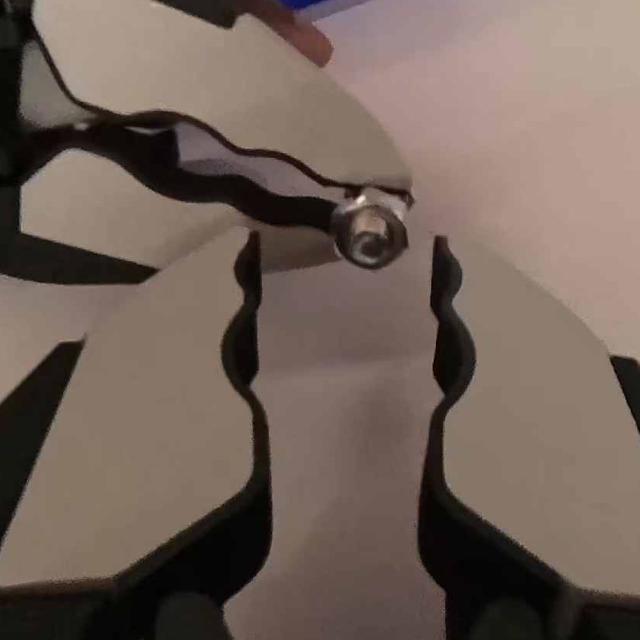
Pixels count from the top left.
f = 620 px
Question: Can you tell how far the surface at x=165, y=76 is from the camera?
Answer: 5.2 in

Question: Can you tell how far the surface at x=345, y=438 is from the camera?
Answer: 7.5 in

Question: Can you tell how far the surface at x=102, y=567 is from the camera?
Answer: 2.6 in

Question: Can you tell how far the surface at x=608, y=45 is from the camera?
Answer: 10.4 in

